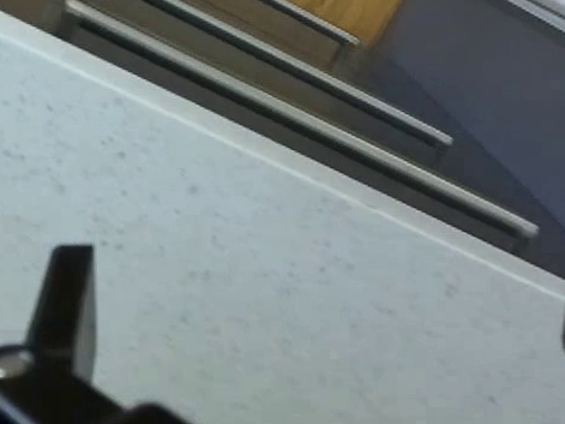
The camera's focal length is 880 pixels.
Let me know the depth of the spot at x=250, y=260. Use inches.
18.6 inches.

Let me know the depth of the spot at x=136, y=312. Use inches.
18.6 inches.

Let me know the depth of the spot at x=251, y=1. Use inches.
40.6 inches.

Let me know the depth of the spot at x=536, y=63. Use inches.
39.4 inches.

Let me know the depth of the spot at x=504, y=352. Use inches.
20.7 inches.

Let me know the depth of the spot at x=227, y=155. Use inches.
17.5 inches.

